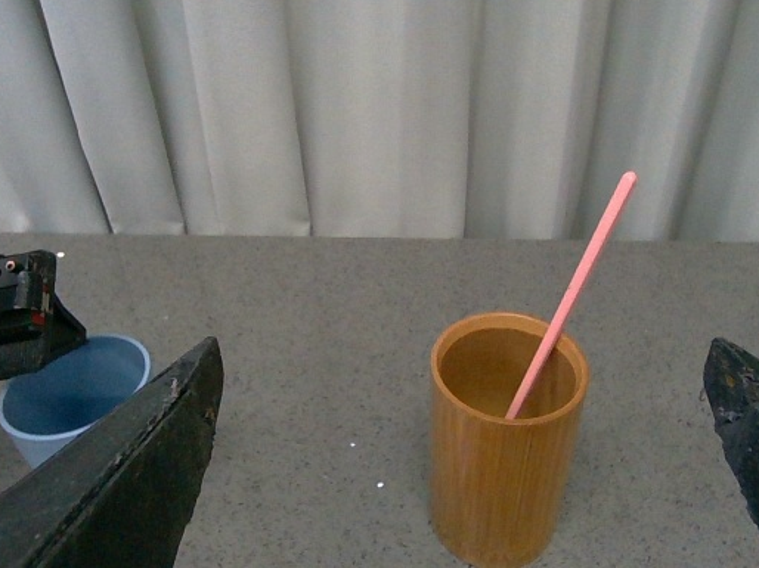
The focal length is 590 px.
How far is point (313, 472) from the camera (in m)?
0.401
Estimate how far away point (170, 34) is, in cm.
57.0
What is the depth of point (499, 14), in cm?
57.4
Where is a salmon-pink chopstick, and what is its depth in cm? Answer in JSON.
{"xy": [628, 180], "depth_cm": 30.7}
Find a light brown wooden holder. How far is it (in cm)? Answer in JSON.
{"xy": [499, 471], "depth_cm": 29.5}
